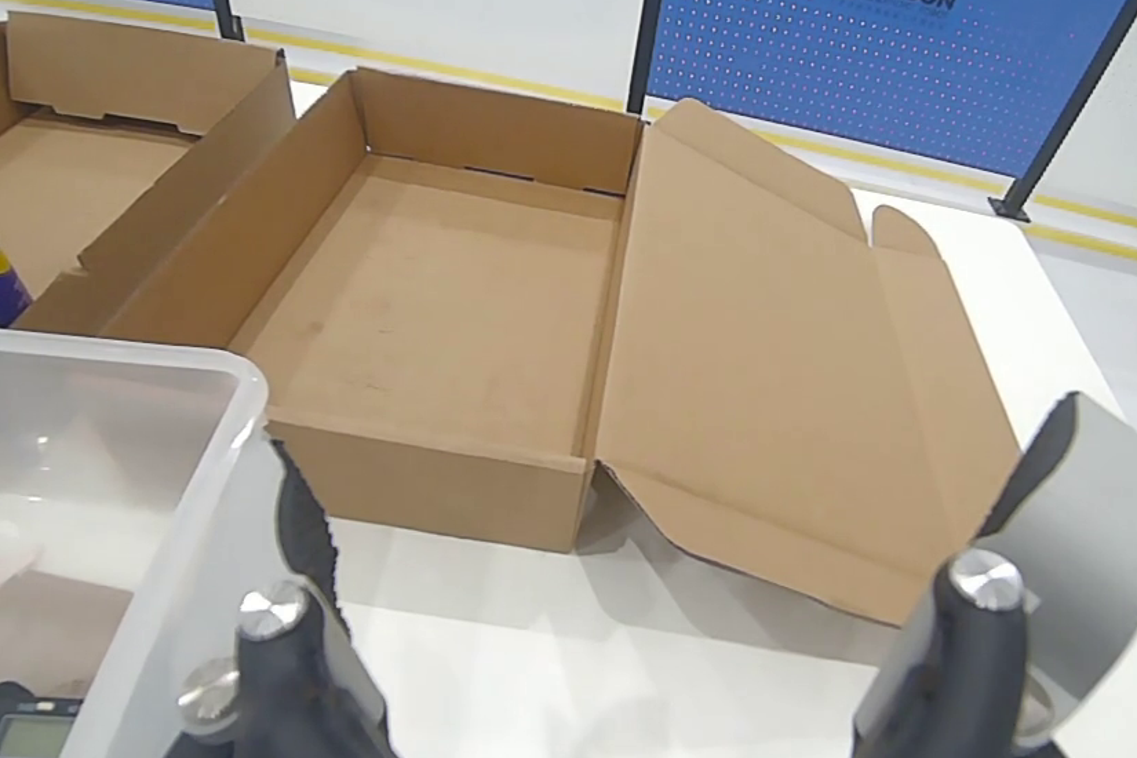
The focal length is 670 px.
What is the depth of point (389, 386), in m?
0.356
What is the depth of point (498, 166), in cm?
50.5
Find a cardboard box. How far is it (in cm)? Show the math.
Location: (480, 296)
Edge pixels: (179, 244), (997, 401)
Size in the image = sqrt((997 - 179)^2 + (401 - 244)^2) = 833 px
Physical size ≈ 48.2 cm
Distance = focal length * physical size / size in the image = 670 * 48.2 / 833 = 38.8 cm
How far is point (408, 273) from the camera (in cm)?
42.1
